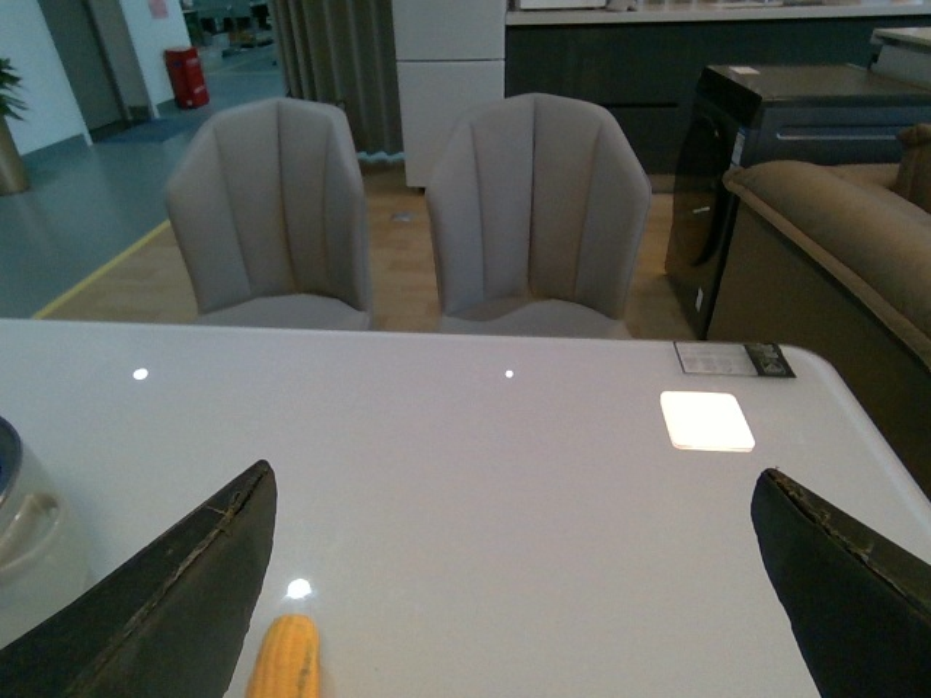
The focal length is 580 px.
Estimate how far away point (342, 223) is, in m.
1.19
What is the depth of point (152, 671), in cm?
6.7
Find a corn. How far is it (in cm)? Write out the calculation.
Position in the image: (287, 659)
Endpoints: (258, 655), (319, 655)
Apparent span = 319 − 258 = 61 px
Physical span ≈ 4.0 cm
Distance = focal length × physical span ÷ apparent span = 580 × 4.0 ÷ 61 = 38.0 cm
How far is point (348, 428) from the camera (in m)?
0.66
